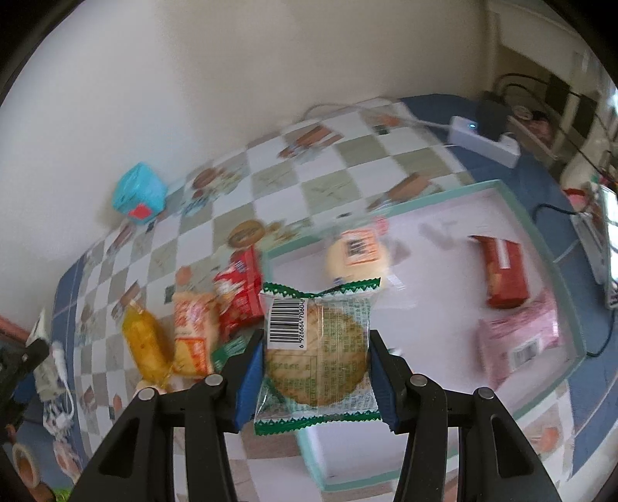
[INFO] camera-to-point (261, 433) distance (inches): 4
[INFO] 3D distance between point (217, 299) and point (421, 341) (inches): 8
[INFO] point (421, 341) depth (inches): 7
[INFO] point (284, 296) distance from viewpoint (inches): 5
